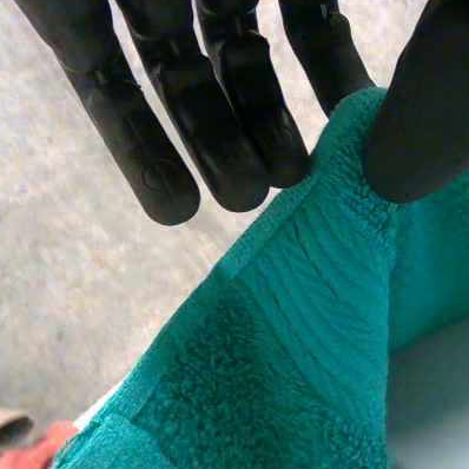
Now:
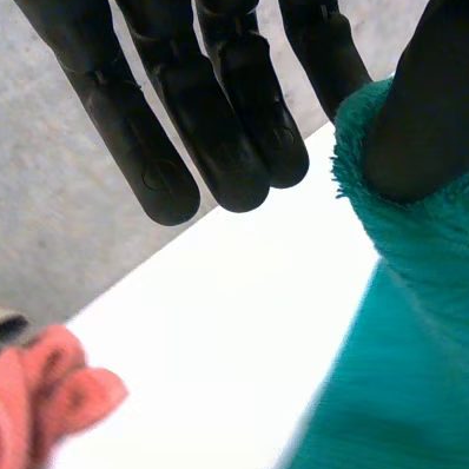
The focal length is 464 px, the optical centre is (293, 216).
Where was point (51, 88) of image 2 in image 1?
[67, 186]
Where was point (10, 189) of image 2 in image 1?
[28, 284]
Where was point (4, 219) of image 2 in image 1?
[23, 314]
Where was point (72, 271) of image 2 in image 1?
[89, 361]
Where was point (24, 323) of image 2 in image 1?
[30, 424]
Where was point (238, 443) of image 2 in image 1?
out of view
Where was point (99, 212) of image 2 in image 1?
[115, 300]
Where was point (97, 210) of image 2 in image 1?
[112, 298]
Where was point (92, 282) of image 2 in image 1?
[109, 371]
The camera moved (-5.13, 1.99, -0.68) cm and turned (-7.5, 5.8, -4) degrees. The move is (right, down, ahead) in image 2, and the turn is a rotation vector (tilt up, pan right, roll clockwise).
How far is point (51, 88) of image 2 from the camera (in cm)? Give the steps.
Match in image 1: (67, 186)
Lens distortion: small
With the camera's turn undone = (67, 186) rotated by (7.5, -5.8, 4) degrees = (5, 102)
Disparity in x = 5 - 51 = -46 px
Pixels from centre = 5 - 293 = -288 px
Depth = (focal length * move right - pixels from centre * move ahead) / disparity = (464 * (-5.13) - (-288) * (-0.68)) / (-46) = (-2380.32 - 195.84) / (-46) = -2576.16 / (-46) = 56.0 cm
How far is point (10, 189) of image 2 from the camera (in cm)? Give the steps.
Match in image 1: (28, 284)
Lens distortion: small
With the camera's turn undone = (28, 284) rotated by (7.5, -5.8, 4) degrees = (-38, 204)
Disparity in x = -38 - 10 = -48 px
Pixels from centre = -38 - 293 = -331 px
Depth = (focal length * move right - pixels from centre * move ahead) / disparity = (464 * (-5.13) - (-331) * (-0.68)) / (-48) = (-2380.32 - 225.08) / (-48) = -2605.4 / (-48) = 54.3 cm
